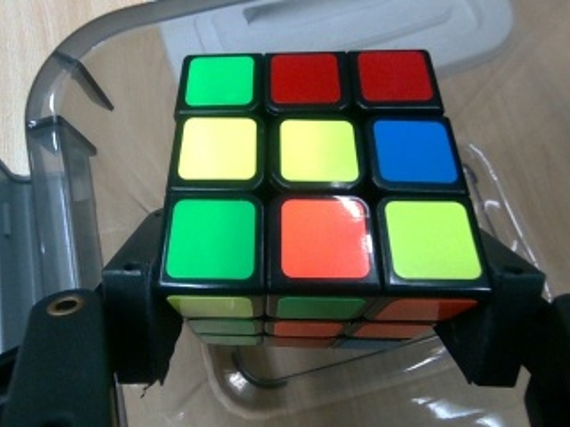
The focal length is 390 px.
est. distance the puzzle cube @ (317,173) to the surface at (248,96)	25 mm
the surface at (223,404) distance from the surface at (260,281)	164 mm
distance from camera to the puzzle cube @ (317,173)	78 mm
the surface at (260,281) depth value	68 mm
